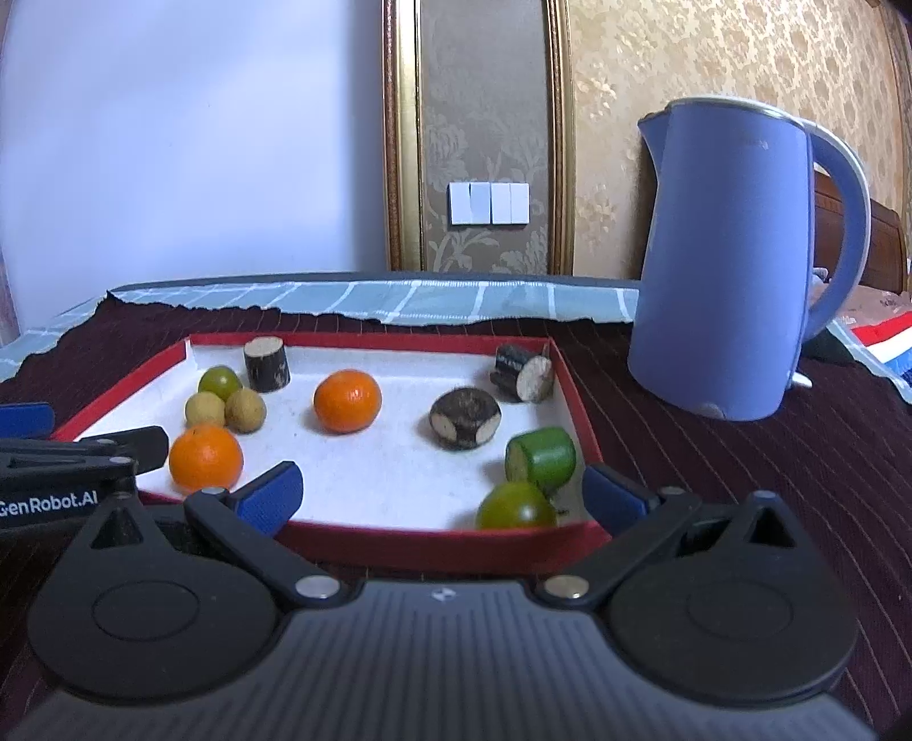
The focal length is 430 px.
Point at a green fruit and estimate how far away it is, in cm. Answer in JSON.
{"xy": [514, 503], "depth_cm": 16.3}
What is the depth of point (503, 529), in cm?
14.6
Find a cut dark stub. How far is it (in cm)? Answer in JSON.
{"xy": [524, 374], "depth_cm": 27.9}
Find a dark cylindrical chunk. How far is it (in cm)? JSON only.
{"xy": [264, 353], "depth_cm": 29.7}
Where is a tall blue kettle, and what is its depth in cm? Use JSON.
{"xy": [723, 322], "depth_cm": 24.5}
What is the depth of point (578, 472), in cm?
20.2
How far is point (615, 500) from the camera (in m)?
0.101
